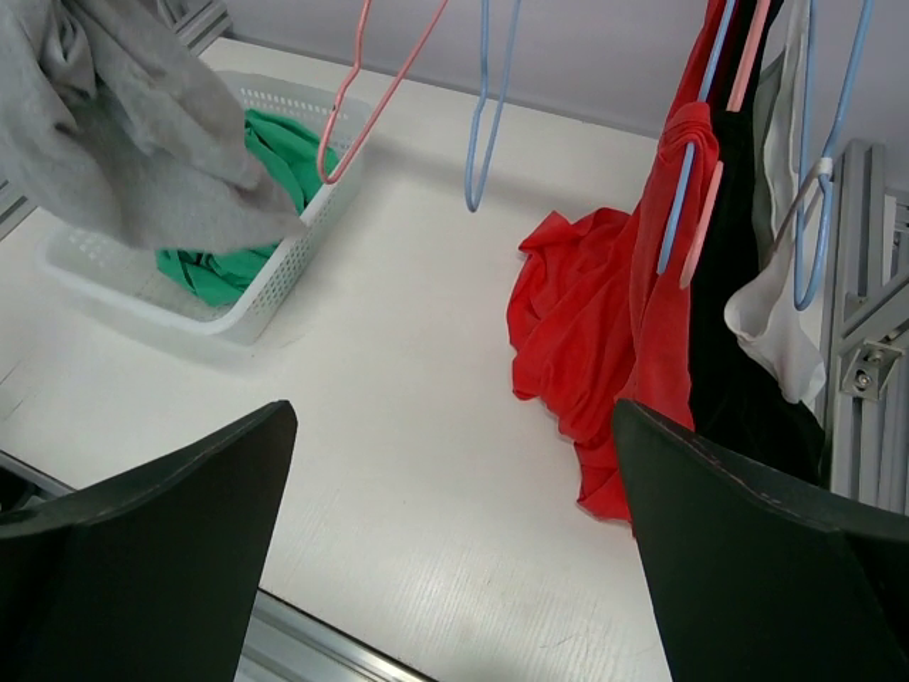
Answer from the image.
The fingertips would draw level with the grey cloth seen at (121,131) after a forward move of 31.3 cm.
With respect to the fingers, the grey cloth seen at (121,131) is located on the left.
